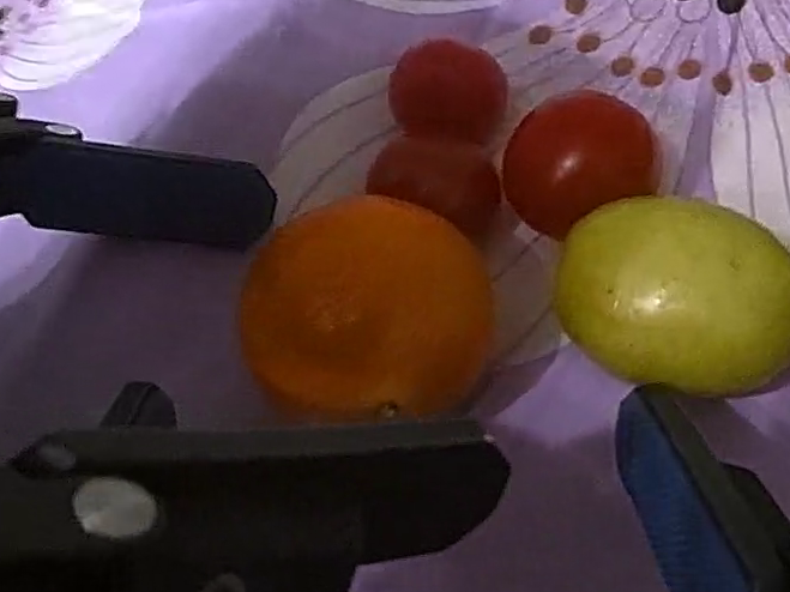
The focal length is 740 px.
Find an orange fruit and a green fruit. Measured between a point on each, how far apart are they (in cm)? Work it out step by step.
Orange fruit: pixel (365, 310), depth ~ 11.9 cm
Green fruit: pixel (685, 294), depth ~ 11.0 cm
Offset across the image ~ 5.1 cm
Depth offset = 11.9 - 11.0 = 0.9 cm
Distance = sqrt(offset across the image**2 + depth offset**2) = sqrt(5.1**2 + 0.9**2) = 5.2 cm
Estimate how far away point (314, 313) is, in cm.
12.2
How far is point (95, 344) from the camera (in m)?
0.154
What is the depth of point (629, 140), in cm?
13.7
